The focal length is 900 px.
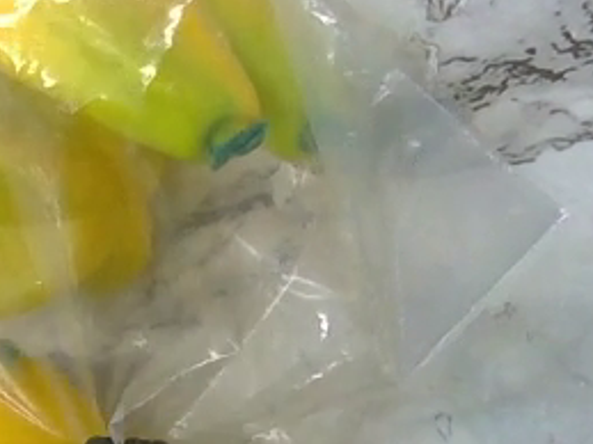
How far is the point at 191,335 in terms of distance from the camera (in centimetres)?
18.0

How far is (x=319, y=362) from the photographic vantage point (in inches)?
6.65

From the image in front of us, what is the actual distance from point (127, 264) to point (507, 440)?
0.249 feet

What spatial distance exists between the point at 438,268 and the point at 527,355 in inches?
0.82

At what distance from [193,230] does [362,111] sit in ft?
0.145

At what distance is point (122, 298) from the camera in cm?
17.7

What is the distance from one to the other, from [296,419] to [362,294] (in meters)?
0.028

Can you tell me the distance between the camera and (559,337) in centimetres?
15.1

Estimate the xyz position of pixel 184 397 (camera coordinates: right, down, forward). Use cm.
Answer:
(-2.2, 3.5, 17.7)

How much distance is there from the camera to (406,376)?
6.40 inches

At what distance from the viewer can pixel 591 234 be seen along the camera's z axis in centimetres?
15.0

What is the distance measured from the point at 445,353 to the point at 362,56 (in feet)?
0.183

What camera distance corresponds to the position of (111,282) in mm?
171

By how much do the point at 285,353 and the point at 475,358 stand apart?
3.6 cm

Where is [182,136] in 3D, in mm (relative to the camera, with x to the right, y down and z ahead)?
(-16, -12, 126)

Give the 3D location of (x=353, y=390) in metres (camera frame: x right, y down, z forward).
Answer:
(0.010, 0.031, 0.167)

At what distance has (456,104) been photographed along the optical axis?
16.4 centimetres

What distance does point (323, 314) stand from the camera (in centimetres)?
17.0
